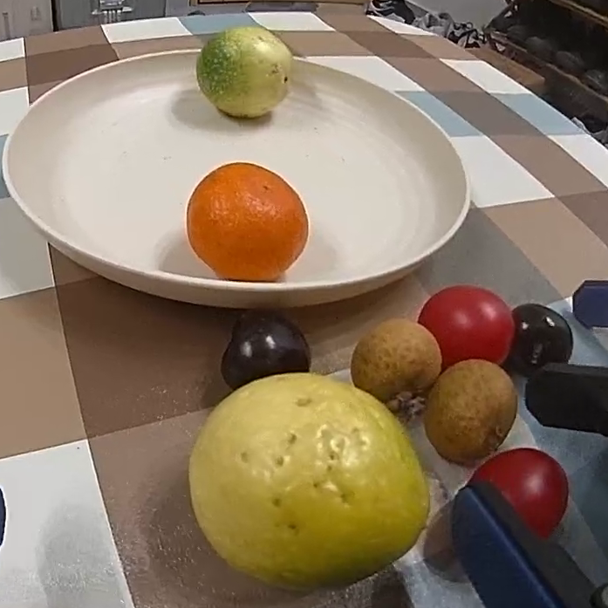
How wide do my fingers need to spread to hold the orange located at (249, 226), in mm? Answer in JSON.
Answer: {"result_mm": 40}
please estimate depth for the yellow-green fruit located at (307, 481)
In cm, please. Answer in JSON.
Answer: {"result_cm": 9.4}
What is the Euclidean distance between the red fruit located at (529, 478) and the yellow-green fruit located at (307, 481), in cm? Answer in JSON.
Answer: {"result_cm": 6.3}
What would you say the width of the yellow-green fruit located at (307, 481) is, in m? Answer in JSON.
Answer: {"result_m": 0.046}
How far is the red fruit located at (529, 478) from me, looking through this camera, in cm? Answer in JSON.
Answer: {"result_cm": 11.3}
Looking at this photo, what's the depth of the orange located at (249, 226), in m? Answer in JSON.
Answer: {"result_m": 0.163}
